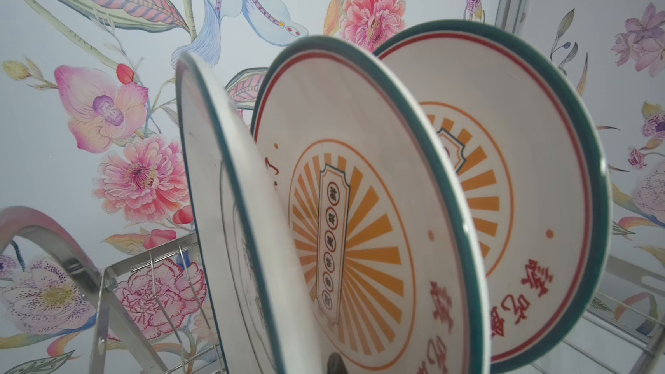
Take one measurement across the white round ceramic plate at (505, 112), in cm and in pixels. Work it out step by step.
True size ≈ 13.9 cm
Edge pixels: (459, 21), (571, 327)
Size in pixels = √((571 − 459)² + (327 − 21)²) = 326 px
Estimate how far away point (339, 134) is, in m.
0.110
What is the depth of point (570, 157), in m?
0.105
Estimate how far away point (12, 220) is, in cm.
13.4
